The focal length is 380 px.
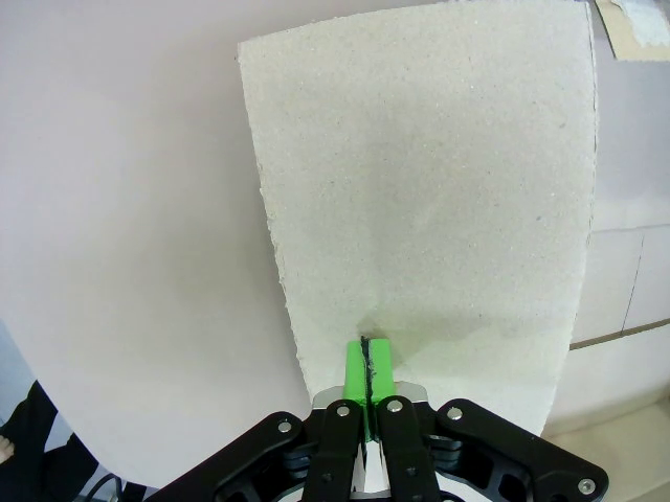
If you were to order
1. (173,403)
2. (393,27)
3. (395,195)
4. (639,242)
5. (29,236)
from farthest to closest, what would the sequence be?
(173,403) > (29,236) > (639,242) > (395,195) > (393,27)

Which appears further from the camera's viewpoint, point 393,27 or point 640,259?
point 640,259

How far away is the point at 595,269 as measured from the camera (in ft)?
0.730

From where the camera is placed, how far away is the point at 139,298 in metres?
0.266

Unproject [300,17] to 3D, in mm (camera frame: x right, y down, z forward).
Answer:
(-17, -129, 177)

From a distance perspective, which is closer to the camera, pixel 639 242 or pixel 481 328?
pixel 481 328

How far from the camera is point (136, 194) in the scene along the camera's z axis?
229 mm

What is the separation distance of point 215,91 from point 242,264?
0.111 m

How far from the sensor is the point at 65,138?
0.214 metres

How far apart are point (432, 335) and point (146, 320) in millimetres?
231

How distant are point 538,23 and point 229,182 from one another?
18.5cm

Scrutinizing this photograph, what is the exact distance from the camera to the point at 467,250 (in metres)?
0.123

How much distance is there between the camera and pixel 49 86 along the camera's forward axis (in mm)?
197

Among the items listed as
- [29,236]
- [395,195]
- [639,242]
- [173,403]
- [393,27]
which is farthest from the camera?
[173,403]

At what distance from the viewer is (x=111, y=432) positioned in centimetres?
35.7

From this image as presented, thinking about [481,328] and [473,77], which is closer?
[473,77]

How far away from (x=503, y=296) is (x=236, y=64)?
0.180 meters

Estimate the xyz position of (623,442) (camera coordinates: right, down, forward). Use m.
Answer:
(0.289, 0.187, 0.261)

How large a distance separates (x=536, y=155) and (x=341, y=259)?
0.250 feet

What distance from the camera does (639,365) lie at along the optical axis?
0.841ft

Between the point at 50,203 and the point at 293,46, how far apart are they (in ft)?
0.809

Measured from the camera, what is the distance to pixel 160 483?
40.0 centimetres

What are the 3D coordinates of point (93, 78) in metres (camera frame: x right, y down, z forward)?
(-0.158, -0.116, 0.196)
